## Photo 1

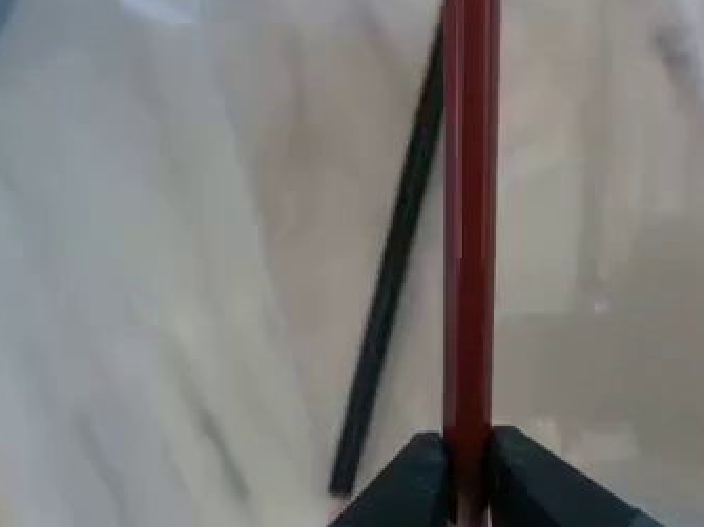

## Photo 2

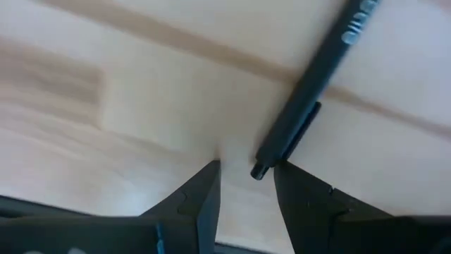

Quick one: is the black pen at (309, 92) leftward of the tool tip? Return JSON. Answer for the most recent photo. {"estimate": false}
